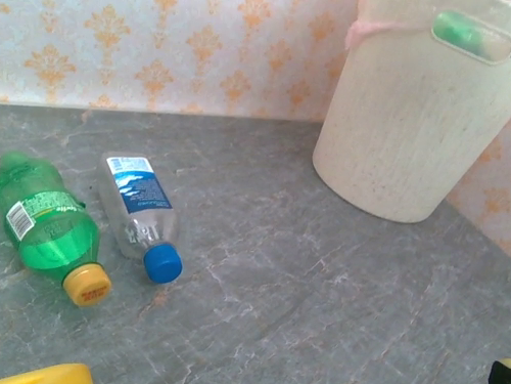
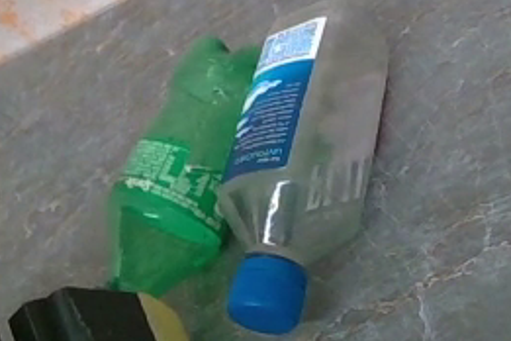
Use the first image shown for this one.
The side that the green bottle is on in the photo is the left.
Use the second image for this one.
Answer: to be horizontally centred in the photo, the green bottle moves right.
